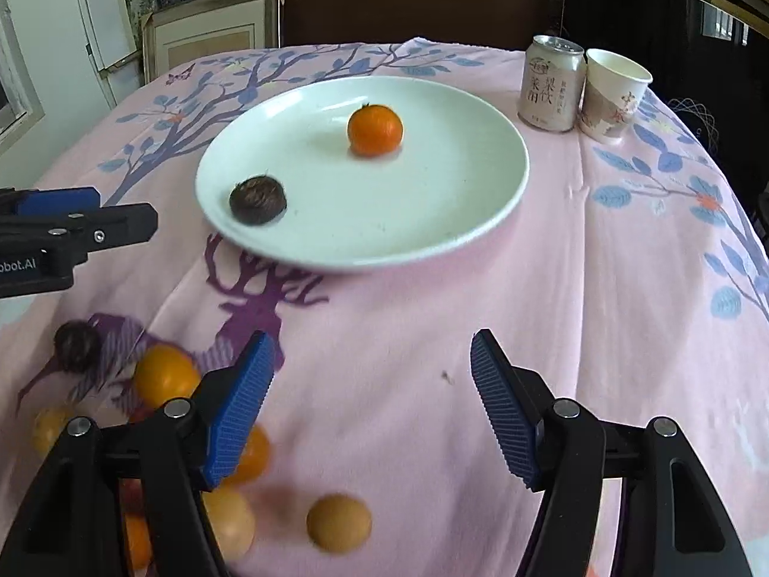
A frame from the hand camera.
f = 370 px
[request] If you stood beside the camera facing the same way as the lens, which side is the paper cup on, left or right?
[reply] right
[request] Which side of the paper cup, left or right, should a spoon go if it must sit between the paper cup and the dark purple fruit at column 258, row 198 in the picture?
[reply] left
